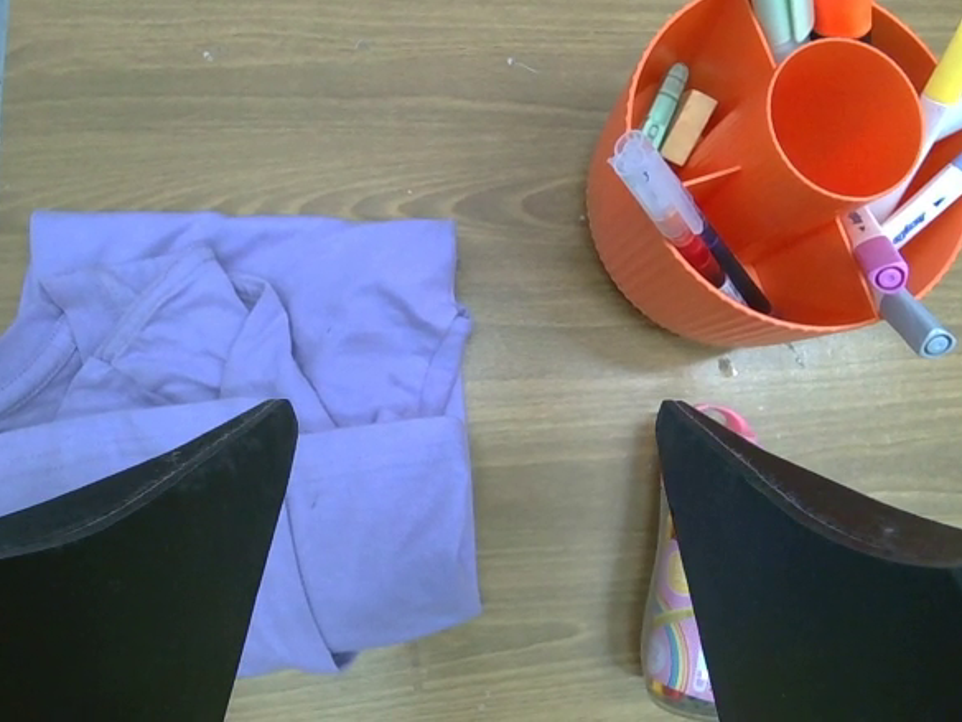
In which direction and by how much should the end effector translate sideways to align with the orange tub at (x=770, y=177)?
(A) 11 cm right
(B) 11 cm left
A
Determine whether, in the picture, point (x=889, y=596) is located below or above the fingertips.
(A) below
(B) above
A
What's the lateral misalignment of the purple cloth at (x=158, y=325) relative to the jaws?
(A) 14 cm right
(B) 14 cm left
B
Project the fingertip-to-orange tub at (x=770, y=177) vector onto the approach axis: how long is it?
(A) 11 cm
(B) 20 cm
A
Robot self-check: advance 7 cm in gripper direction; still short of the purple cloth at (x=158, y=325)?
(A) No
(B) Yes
B
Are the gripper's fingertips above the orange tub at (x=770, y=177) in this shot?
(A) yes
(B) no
B
